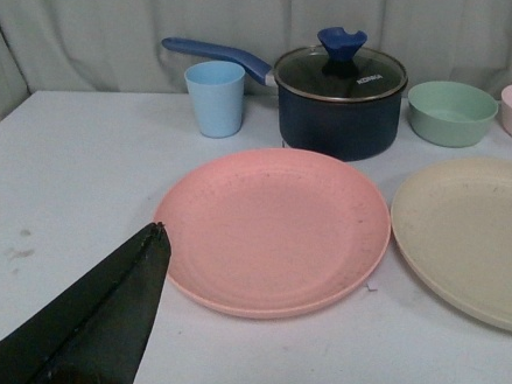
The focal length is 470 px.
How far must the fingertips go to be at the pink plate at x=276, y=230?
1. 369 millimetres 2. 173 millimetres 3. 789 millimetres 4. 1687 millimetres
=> 1
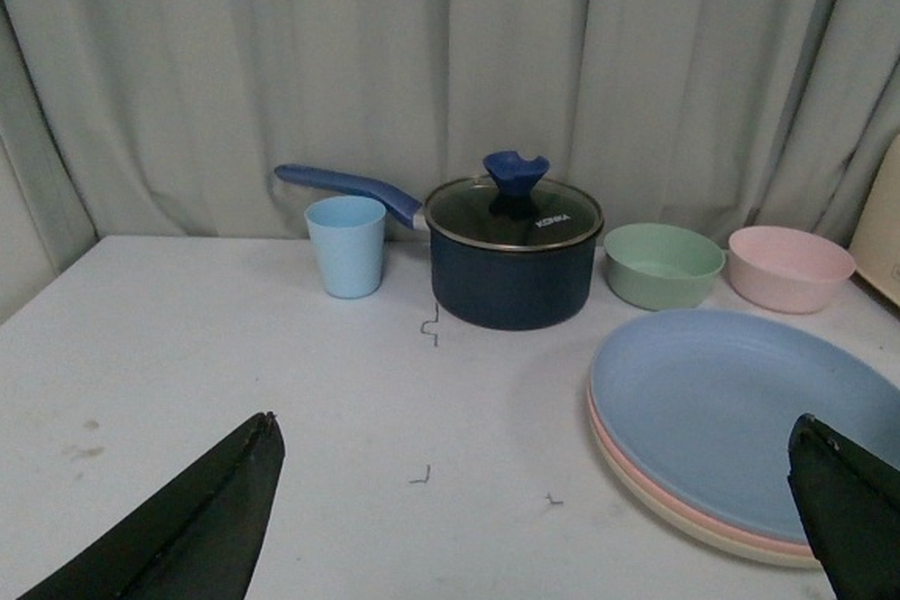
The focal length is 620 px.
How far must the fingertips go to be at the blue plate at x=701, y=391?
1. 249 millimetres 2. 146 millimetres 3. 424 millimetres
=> 3
